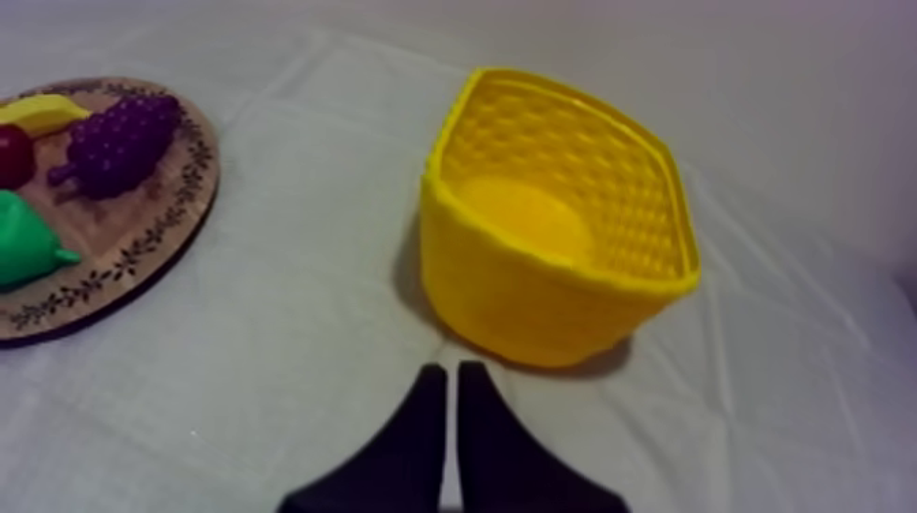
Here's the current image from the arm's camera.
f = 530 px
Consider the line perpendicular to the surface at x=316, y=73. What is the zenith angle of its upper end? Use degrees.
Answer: 0
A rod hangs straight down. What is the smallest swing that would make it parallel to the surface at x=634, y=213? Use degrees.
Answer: 14
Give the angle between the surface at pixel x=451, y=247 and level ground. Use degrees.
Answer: 80
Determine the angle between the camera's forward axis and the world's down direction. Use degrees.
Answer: 45
